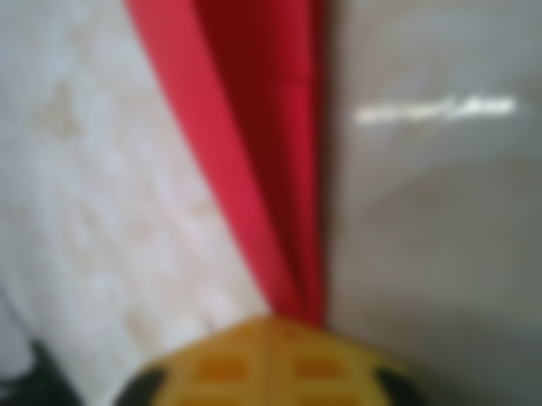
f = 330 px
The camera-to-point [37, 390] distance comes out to thirty-seven centimetres.
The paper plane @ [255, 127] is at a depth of six centimetres.
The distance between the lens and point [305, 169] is seven centimetres.
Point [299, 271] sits seven centimetres from the camera.
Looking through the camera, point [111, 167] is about fourteen centimetres away.
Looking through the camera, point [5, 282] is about fifty-two centimetres away.
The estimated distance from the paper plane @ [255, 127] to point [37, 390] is forty-six centimetres.
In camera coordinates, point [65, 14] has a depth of thirteen centimetres.
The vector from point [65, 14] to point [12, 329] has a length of sixty-seven centimetres.
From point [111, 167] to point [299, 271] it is ten centimetres.
